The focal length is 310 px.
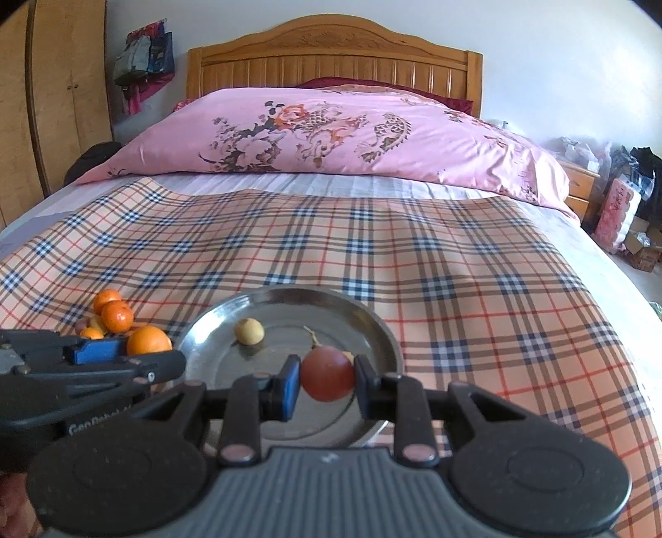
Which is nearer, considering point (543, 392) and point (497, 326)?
point (543, 392)

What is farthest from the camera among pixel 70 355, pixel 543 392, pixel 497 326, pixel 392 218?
pixel 392 218

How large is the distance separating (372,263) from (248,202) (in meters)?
0.32

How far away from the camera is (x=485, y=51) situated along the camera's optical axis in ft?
4.52

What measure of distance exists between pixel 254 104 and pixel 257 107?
0.02m

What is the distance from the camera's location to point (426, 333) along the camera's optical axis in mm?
325

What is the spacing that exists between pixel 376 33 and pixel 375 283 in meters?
1.92

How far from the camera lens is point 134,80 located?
5.133 feet

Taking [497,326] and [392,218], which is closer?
[497,326]

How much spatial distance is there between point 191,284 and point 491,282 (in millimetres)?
399

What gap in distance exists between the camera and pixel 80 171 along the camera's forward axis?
4.610ft

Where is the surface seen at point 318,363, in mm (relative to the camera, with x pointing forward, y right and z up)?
(136, -5, -33)

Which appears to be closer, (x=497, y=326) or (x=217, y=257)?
(x=497, y=326)

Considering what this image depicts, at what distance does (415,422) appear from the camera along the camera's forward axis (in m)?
0.07

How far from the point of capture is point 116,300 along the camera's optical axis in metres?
0.33

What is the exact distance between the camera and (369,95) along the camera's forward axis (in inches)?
40.54

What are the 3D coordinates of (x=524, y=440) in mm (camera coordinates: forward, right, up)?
(53, 43, -34)

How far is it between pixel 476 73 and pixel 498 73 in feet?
0.59

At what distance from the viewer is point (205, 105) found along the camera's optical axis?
777 mm

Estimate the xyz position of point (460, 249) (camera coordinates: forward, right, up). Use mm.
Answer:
(434, 195, 63)

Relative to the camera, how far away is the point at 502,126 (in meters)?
1.59

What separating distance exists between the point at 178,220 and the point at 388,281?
17.88 inches

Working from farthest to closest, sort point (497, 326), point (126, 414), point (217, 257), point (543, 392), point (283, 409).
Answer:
point (217, 257), point (497, 326), point (543, 392), point (283, 409), point (126, 414)
